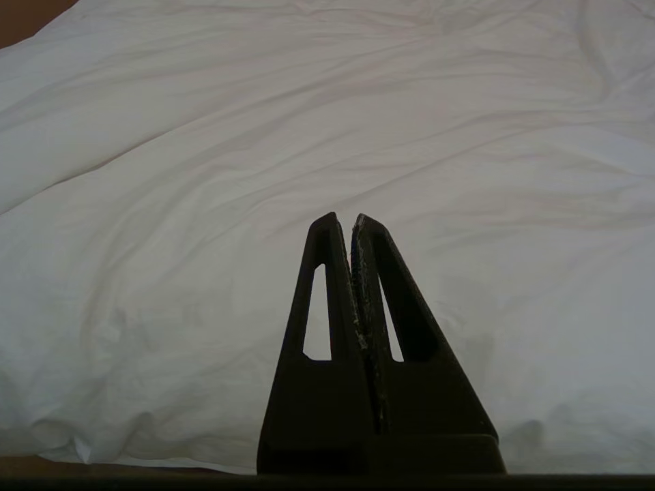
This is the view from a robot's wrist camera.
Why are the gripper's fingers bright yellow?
They aren't yellow; the gripper's fingers are black or very dark.
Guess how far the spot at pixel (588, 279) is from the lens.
Close to 36.7 centimetres.
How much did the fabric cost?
I can't tell from the photo.
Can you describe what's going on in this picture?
A dark two-fingered gripper points away from the camera over a large, wrinkled piece of white fabric that looks like bedding. The fabric fills most of the view, with small patches of brown showing at the top left and bottom left. Nothing else is lying on the fabric.
